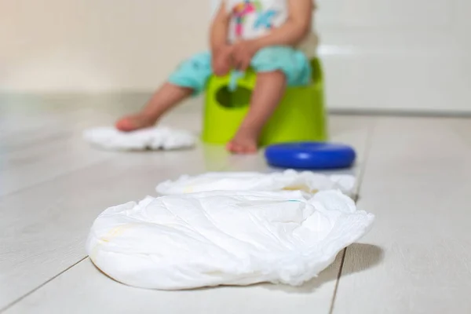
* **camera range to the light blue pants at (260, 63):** 2082 mm
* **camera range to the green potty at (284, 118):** 2135 mm
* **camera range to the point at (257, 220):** 1313 mm
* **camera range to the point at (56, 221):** 1465 mm
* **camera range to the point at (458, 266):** 1315 mm
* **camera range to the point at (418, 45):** 2820 mm
